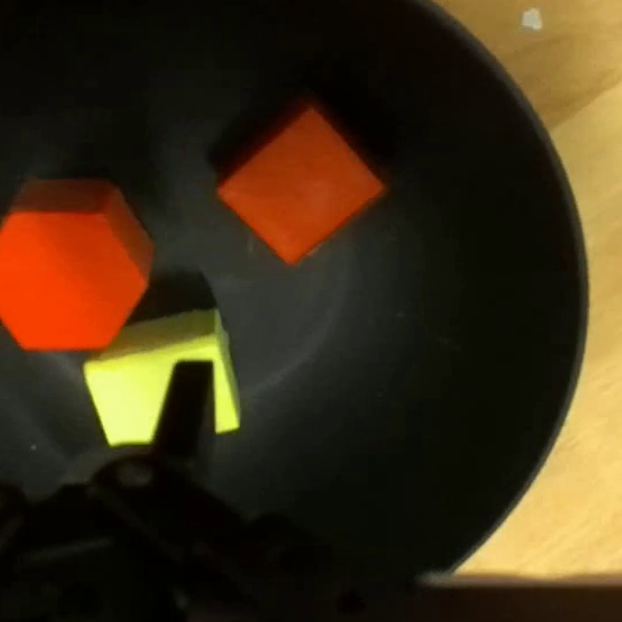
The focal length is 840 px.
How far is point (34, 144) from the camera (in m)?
0.210
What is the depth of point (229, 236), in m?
0.228
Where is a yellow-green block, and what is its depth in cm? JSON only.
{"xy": [129, 372], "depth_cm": 20.8}
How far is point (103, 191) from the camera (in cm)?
20.4
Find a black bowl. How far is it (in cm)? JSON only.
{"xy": [89, 52], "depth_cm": 19.7}
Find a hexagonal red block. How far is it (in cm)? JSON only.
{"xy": [69, 255], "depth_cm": 19.3}
